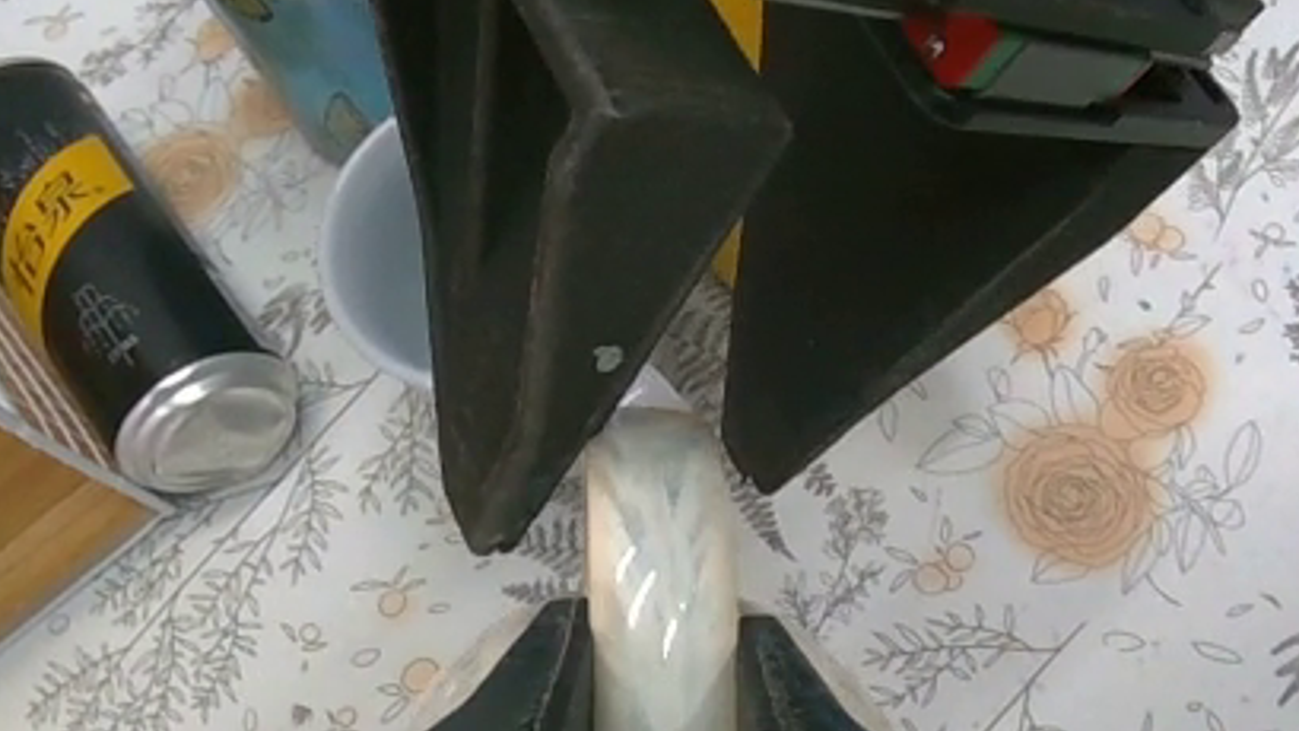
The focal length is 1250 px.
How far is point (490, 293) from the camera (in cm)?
14.9
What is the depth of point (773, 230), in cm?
18.3
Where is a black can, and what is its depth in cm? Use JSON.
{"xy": [179, 382], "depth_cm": 34.1}
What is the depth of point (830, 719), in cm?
10.5
